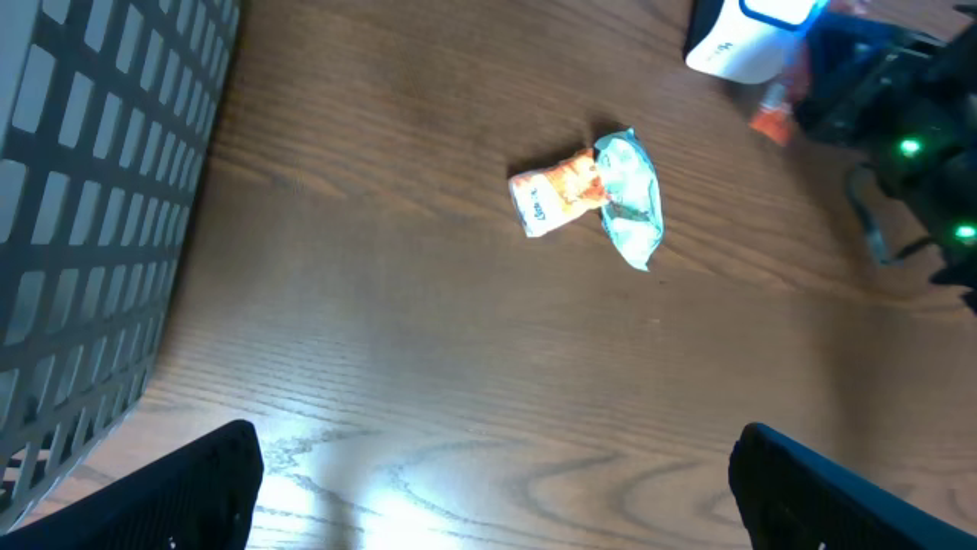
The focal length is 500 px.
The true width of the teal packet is 1.6 inches.
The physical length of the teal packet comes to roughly 4.7 inches.
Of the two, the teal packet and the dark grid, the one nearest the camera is the dark grid.
